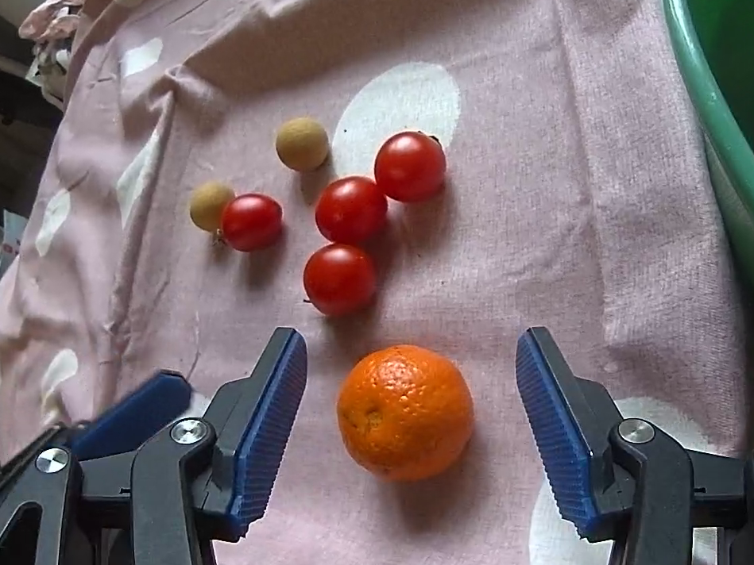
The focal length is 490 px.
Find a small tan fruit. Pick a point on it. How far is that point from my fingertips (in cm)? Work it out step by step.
Where the fingertips would meet: at (417, 347), depth ≈ 12.9 cm
Small tan fruit: at (302, 142), depth ≈ 22.5 cm
Ahead = object depth - fingertip depth = 22.5 - 12.9 = 9.6 cm
Right of the fingertips ≈ -5.3 cm
Down from the fingertips ≈ -6.9 cm
Straight-line distance = sqrt(ahead^2 + right^2 + down^2) = sqrt(9.6^2 + (-5.3)^2 + (-6.9)^2) = 13.0 cm
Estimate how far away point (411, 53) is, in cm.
23.7
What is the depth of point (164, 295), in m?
0.25
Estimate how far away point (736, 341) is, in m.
0.10
